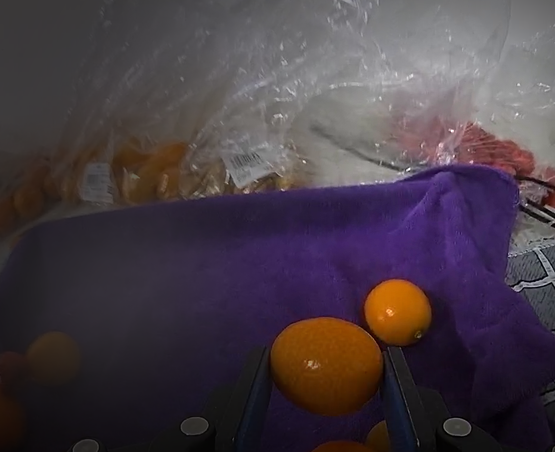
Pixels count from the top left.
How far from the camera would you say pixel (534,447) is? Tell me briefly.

The camera sees pixel (534,447) at a depth of 94 mm.

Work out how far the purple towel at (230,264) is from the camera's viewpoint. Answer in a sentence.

The camera is separated from the purple towel at (230,264) by 240 mm.

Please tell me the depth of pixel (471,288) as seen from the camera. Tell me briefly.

Pixel (471,288) appears at a camera distance of 163 mm.

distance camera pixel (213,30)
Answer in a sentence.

Relative to the camera, pixel (213,30) sits at a depth of 293 mm.

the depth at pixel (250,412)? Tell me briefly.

Measured from the camera, pixel (250,412) is 82 mm away.

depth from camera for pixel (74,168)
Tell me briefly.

The distance from the camera to pixel (74,168) is 343 mm.

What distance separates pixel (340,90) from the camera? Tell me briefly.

The depth at pixel (340,90) is 235 mm.

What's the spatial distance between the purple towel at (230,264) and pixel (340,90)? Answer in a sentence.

A string stretched from the purple towel at (230,264) to pixel (340,90) would measure 137 mm.

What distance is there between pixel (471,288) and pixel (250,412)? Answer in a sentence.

The direct distance between pixel (471,288) and pixel (250,412) works out to 133 mm.

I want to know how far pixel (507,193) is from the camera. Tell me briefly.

Pixel (507,193) sits 214 mm from the camera.

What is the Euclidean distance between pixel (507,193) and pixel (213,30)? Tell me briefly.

As the crow flies, pixel (507,193) to pixel (213,30) is 274 mm.

